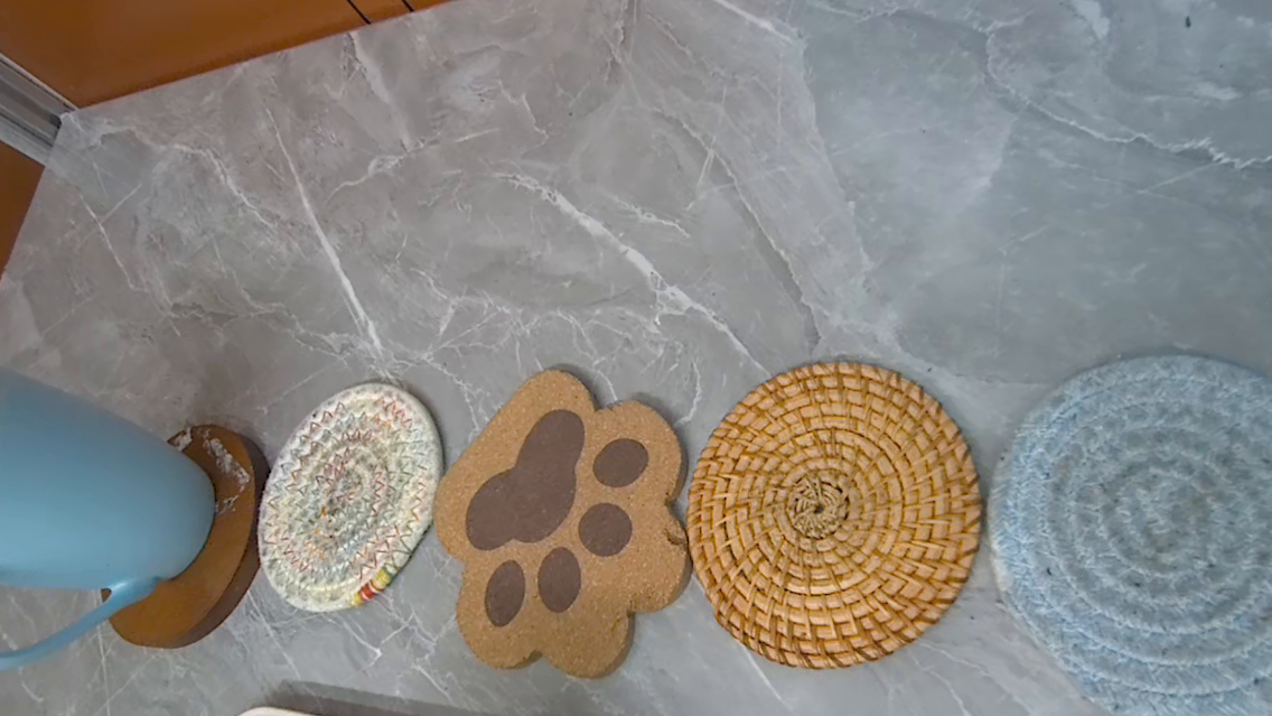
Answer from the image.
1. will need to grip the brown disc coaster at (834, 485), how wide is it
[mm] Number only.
105
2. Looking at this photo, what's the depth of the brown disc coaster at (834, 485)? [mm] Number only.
275
